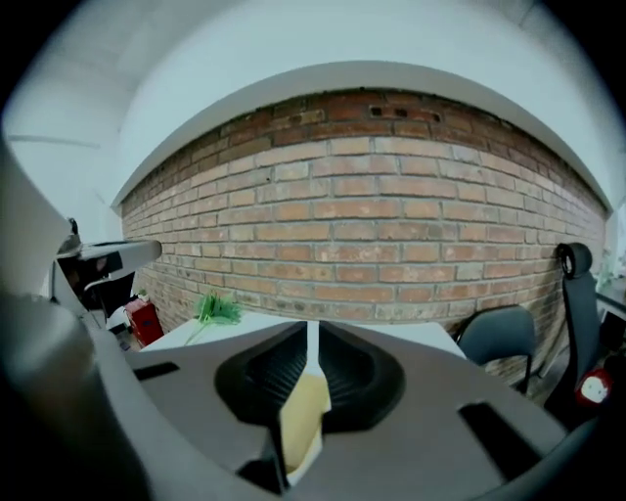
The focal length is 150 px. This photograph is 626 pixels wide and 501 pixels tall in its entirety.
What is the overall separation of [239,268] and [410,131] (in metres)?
0.685

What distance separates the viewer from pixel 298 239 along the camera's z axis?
41.7cm

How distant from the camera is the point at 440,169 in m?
0.299

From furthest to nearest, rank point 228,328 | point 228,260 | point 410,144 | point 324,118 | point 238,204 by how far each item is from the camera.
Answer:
point 228,260
point 238,204
point 228,328
point 324,118
point 410,144

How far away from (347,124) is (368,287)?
0.462m

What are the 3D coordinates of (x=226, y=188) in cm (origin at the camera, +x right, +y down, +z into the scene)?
(-30.5, -21.3, 45.6)

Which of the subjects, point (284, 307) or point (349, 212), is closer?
point (349, 212)

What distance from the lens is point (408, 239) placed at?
34.9cm

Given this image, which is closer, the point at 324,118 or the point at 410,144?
the point at 410,144

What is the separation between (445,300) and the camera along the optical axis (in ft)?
1.109

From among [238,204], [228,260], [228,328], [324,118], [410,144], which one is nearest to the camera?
[410,144]

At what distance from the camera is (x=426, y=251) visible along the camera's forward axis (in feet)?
1.115

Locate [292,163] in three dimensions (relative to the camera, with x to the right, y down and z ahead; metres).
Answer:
(-0.058, -0.246, 0.392)

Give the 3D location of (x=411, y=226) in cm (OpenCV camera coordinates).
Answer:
(25.7, -5.8, 34.3)

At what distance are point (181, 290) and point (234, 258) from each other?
1.531 feet

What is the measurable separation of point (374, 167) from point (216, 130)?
61.1 cm

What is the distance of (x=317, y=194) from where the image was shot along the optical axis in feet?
1.276

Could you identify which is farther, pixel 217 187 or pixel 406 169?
pixel 217 187

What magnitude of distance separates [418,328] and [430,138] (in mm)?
544

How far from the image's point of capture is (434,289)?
1.128 ft

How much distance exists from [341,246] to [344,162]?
0.226 m

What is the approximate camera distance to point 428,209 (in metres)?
0.325

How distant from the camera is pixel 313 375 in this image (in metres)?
0.248
